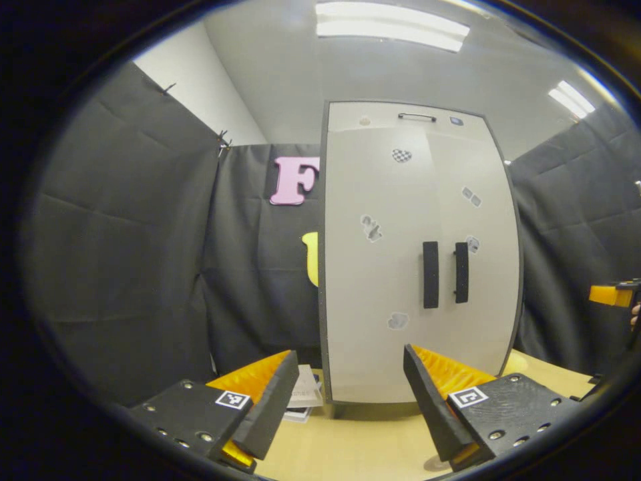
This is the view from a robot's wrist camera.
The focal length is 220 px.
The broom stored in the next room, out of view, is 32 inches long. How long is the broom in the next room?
32 inches
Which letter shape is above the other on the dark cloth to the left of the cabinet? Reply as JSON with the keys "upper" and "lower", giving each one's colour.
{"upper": "pink", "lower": "yellow"}
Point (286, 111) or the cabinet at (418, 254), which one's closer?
That's the cabinet at (418, 254).
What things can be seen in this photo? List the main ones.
Cabinet, handles, letter shapes, black cloth, gripper jaws, ceiling lights
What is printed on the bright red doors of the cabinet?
The cabinet doors are whitish grey, not red, and they have small grey sticker-like pictures on them.
